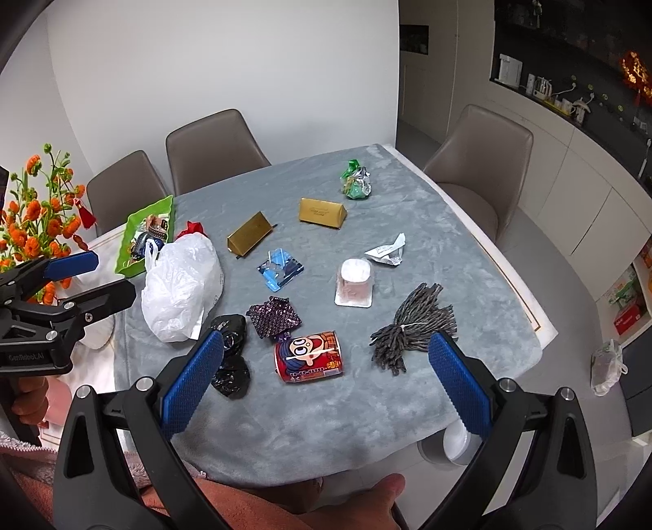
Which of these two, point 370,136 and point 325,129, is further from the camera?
point 370,136

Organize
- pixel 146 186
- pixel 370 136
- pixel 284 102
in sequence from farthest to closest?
pixel 370 136
pixel 284 102
pixel 146 186

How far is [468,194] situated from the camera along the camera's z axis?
41.98 inches

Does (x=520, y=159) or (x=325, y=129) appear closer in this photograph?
(x=520, y=159)

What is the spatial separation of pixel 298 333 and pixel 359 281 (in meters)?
0.128

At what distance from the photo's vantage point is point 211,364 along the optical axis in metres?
0.096

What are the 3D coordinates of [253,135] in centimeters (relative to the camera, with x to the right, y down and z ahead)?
(-34.7, -62.4, 108.4)

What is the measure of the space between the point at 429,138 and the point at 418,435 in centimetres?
295.4

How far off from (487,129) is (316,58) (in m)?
0.855

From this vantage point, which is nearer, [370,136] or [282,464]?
[282,464]

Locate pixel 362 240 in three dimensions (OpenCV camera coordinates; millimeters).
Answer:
(76, -46, 509)

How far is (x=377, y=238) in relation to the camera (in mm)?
509

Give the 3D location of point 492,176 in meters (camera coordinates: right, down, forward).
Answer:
(0.771, -0.396, 0.920)

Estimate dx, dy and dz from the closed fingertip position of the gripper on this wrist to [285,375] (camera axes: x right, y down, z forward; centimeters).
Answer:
(-5.3, 11.1, 17.7)

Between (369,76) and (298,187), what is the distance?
2.949ft

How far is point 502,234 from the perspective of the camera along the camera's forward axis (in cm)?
87.2

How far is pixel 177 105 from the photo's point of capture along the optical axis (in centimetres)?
82.4

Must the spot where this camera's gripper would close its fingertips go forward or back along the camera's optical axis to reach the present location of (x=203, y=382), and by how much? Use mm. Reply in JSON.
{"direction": "back", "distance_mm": 43}

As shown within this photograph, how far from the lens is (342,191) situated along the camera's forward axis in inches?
24.29

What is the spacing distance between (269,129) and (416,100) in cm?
225.1

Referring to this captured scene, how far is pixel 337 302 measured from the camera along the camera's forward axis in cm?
42.2

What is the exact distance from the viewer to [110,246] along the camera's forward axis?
0.621 meters

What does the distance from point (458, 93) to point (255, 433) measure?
2735mm

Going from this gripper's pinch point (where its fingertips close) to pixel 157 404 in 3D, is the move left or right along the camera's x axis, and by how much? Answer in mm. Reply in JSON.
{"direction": "left", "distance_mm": 56}

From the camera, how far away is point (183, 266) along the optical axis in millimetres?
363

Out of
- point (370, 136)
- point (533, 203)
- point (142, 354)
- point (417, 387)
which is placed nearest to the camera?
point (417, 387)

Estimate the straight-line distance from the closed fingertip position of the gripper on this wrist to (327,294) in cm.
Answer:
30.6
